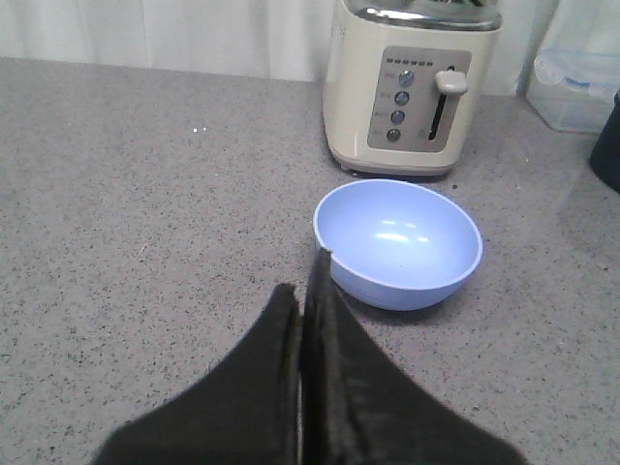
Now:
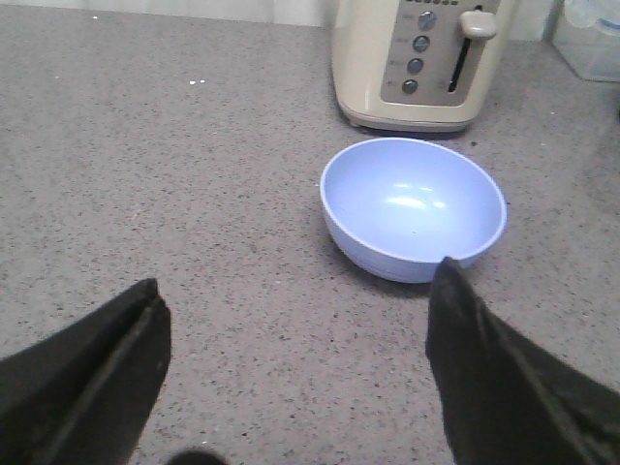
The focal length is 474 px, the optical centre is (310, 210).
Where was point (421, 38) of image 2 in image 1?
[402, 93]
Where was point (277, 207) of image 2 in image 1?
[274, 242]
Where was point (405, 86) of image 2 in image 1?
[389, 135]
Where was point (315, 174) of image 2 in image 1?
[309, 212]
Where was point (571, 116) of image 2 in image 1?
[543, 163]
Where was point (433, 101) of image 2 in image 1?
[415, 148]
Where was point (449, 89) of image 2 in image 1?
[430, 138]
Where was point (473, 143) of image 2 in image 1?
[454, 186]
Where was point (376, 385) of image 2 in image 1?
hidden
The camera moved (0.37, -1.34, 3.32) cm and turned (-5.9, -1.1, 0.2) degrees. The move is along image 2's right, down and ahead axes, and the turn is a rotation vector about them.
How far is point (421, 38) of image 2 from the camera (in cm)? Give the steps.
In image 1: (402, 93)
Lens distortion: small
Without the rotation = (402, 93) rotated by (5.9, 1.1, -0.2) degrees = (414, 39)
Parallax in x = 414 - 421 = -7 px, too small to triangulate
Depth ~ 40.9 cm
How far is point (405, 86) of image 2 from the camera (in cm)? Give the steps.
In image 1: (389, 135)
Lens distortion: small
Without the rotation = (389, 135) rotated by (5.9, 1.1, -0.2) degrees = (400, 83)
Parallax in x = 400 - 405 = -5 px, too small to triangulate
Depth ~ 44.1 cm
